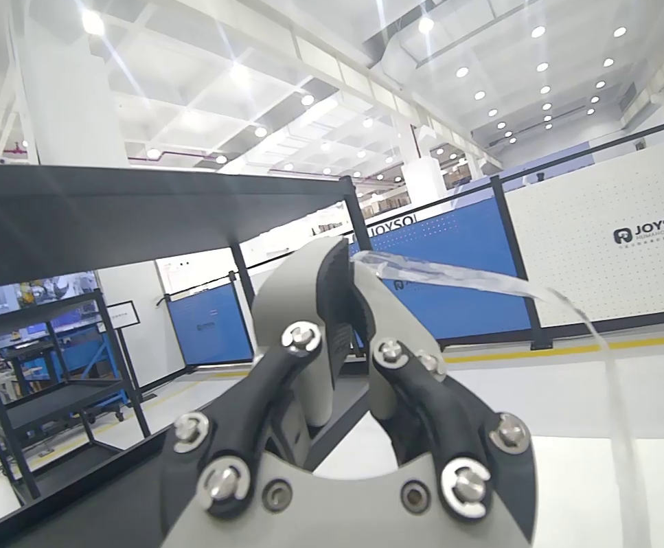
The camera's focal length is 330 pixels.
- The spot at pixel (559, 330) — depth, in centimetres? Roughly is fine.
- 205 centimetres
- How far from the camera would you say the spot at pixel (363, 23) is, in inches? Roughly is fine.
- 147 inches
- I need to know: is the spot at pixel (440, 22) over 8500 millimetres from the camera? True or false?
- false
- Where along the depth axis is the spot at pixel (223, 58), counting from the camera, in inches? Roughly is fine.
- 138 inches
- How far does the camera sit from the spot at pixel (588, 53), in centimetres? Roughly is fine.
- 444 centimetres
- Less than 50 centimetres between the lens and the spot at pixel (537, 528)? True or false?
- true
